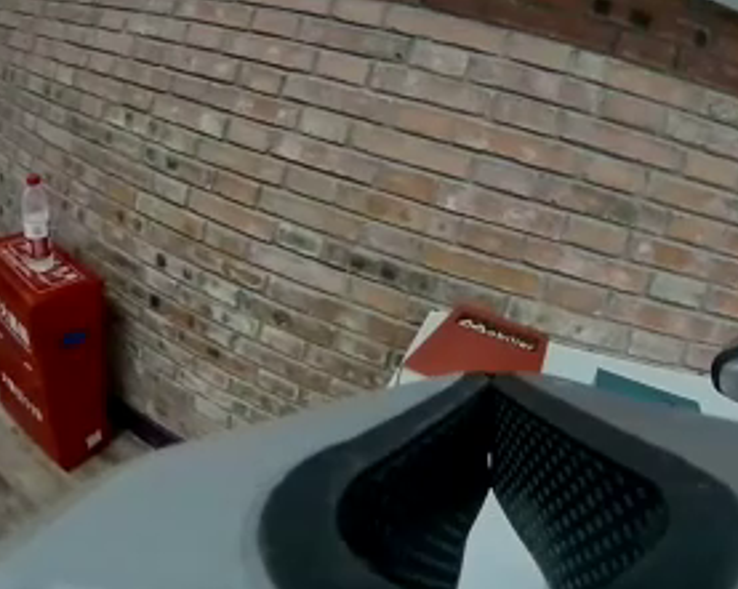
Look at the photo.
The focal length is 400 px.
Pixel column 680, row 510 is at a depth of 45mm.
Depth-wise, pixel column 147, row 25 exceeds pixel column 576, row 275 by 175mm.
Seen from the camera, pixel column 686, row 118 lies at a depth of 498mm.
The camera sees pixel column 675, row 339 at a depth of 629mm.
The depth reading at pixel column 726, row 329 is 587mm.
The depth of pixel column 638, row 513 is 55mm.
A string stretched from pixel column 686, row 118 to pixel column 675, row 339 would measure 418mm.
